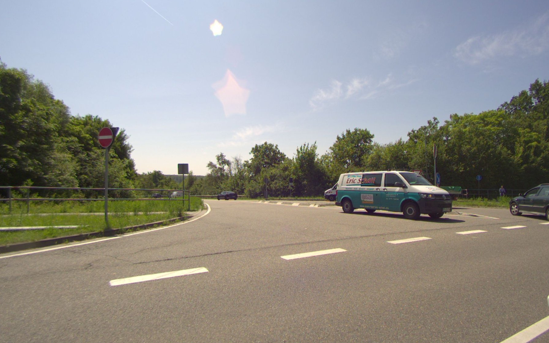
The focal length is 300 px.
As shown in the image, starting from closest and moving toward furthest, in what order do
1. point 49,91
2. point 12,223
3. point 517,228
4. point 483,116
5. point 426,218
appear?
1. point 12,223
2. point 517,228
3. point 426,218
4. point 49,91
5. point 483,116

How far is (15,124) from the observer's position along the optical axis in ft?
71.2

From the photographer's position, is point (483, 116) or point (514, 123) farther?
point (514, 123)

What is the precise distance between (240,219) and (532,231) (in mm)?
8906

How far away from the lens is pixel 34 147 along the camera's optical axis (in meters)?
23.4

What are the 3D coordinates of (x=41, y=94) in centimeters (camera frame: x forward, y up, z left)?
(2747, 675, 2141)

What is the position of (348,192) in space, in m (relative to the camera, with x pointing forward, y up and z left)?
(14.52, -0.97, -3.56)

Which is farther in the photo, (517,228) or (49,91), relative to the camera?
(49,91)

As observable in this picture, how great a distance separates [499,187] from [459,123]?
11.3 metres

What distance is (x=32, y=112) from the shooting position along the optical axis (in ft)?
72.3

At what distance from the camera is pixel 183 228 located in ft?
28.4

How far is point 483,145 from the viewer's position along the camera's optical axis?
3519 centimetres

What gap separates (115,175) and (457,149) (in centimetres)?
3802

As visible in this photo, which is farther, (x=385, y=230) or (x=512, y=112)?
(x=512, y=112)

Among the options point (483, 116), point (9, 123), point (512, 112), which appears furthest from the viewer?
point (512, 112)

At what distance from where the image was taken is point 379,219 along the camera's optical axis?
1086 cm

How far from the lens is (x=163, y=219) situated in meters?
10.2

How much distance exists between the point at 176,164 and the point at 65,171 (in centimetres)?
1025

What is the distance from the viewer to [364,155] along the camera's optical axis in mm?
42157

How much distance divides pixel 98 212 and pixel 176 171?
6.20 metres

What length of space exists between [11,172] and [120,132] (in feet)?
64.0

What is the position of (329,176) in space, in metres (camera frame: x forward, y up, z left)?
(39.17, -0.63, -7.17)

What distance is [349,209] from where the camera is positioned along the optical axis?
15113 mm
